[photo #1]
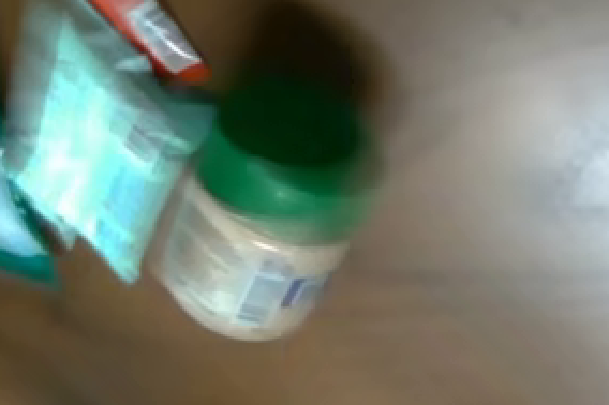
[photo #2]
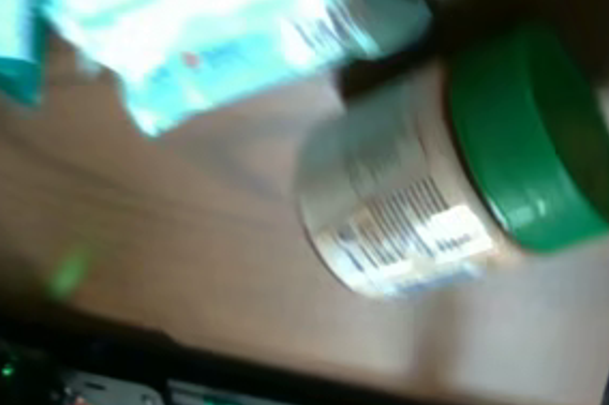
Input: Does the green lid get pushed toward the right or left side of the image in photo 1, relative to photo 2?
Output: left
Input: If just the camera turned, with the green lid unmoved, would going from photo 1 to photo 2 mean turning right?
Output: no
